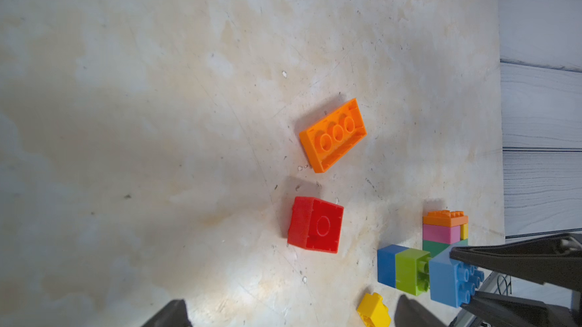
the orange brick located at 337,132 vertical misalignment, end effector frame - Up 0.040 meters.
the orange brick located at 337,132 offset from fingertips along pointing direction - 0.113 meters.
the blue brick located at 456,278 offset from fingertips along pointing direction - 0.059 meters.
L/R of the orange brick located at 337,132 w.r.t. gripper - Right.
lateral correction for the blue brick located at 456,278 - Right.
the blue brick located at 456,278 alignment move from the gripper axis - Right 0.132 meters / down 0.053 meters.
